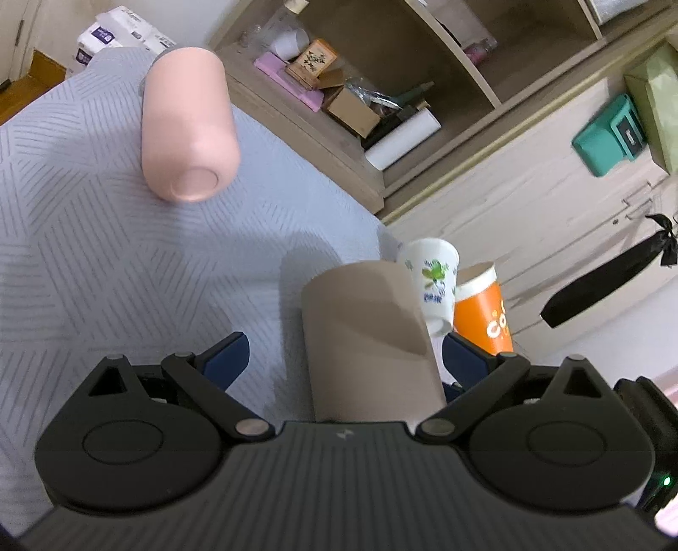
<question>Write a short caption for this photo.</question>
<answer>A robot gripper reaches toward a cup on a patterned cloth, with other cups and a cluttered shelf nearby.</answer>
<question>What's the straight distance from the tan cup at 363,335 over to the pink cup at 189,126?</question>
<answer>roughly 14.1 centimetres</answer>
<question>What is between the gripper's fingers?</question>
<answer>A tan cup</answer>
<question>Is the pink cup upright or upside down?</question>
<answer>The pink cup looks upside down, with its closed base facing up.</answer>
